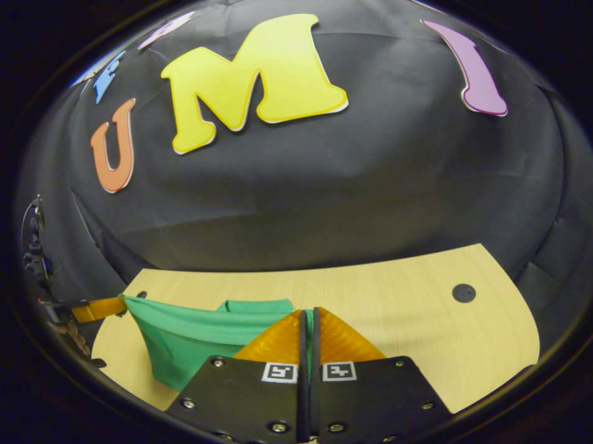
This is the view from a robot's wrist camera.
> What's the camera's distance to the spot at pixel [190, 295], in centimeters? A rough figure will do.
It's about 43 cm away.
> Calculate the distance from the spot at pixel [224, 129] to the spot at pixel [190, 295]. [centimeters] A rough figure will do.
Roughly 45 cm.
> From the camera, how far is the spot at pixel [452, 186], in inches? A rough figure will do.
12 in from the camera.
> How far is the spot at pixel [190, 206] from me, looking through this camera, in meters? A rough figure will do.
Around 0.40 m.
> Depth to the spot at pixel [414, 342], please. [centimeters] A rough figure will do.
That's 21 cm.
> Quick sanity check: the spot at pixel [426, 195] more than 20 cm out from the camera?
yes
